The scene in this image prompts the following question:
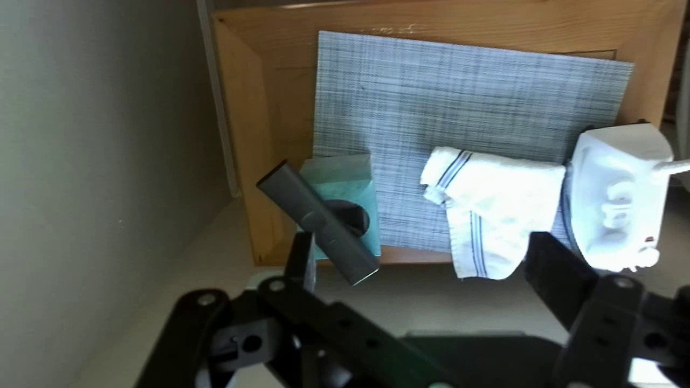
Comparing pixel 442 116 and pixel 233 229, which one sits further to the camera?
pixel 233 229

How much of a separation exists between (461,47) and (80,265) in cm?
69.2

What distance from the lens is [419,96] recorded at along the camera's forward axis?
1.938ft

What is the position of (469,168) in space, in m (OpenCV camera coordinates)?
(0.182, -0.041, 0.588)

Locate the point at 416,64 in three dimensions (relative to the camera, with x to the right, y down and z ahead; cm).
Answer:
(10.1, -19.1, 57.4)

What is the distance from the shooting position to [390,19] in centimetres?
55.5

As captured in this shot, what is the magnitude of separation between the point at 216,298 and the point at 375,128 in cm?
52.9

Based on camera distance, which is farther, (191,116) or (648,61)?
(191,116)

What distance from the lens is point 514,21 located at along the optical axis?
1.795ft

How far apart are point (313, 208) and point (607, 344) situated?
0.426 metres

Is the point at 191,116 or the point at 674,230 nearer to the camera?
the point at 674,230

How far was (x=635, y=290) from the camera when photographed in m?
0.112

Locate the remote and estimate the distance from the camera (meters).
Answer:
[317,219], 0.503 meters

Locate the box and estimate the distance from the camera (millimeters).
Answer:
[339, 171], 547 millimeters

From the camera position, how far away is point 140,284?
806 mm

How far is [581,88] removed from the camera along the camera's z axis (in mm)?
573

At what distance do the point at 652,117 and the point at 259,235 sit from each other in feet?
2.099

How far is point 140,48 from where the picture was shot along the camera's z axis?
0.823 m

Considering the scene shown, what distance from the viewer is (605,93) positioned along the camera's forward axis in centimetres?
57.3
